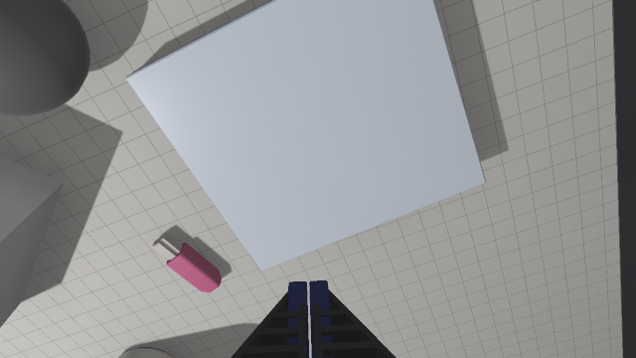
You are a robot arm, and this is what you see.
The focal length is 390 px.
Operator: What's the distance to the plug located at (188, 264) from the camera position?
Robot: Roughly 268 mm.
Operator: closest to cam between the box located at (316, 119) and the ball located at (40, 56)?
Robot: The ball.
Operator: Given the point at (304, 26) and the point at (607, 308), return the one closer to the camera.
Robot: The point at (304, 26).
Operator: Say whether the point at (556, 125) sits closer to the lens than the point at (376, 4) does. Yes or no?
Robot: No.
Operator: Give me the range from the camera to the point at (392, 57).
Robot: Roughly 197 mm.
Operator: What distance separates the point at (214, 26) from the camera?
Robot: Roughly 210 mm.
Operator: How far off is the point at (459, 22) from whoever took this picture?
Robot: Roughly 215 mm.
